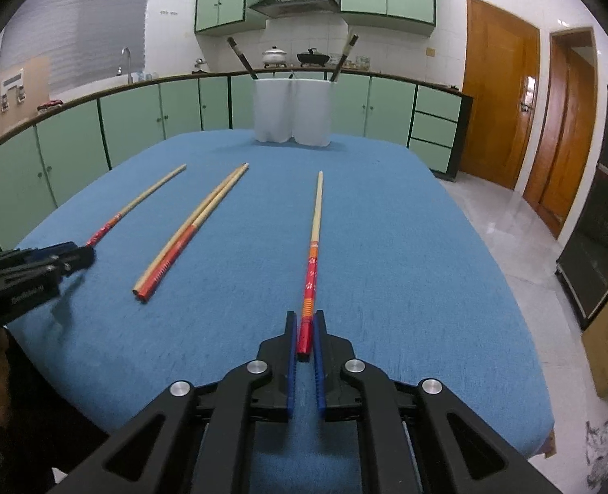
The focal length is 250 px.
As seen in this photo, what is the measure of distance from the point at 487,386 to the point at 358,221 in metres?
0.167

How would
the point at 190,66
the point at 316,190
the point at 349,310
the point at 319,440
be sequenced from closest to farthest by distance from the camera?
the point at 319,440 → the point at 349,310 → the point at 316,190 → the point at 190,66

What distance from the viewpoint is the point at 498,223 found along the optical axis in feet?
4.334

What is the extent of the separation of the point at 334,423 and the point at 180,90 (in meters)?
2.086

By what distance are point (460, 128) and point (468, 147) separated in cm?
64.9

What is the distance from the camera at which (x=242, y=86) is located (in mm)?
1932

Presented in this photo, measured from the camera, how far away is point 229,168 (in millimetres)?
320

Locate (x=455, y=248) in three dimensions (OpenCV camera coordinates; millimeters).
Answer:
(134, 1, 192)

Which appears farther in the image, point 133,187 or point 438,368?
point 133,187

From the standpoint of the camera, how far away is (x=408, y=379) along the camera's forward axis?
0.336 feet

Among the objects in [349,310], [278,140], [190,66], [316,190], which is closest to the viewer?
[349,310]

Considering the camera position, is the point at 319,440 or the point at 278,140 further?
the point at 278,140

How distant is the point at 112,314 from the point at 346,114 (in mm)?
2106

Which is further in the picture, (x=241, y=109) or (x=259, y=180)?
(x=241, y=109)

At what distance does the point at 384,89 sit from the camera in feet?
5.245

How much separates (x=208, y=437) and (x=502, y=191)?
2.830 meters

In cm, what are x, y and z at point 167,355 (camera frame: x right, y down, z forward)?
(-7.1, 5.6, 10.7)

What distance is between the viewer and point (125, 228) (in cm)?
20.0

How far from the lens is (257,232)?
19.7 centimetres

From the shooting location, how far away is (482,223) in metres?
1.300

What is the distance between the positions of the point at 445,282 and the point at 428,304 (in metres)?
0.030

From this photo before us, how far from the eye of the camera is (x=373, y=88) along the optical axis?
63.88 inches

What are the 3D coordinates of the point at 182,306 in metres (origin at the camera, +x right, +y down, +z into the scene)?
(-0.073, 0.035, 0.134)
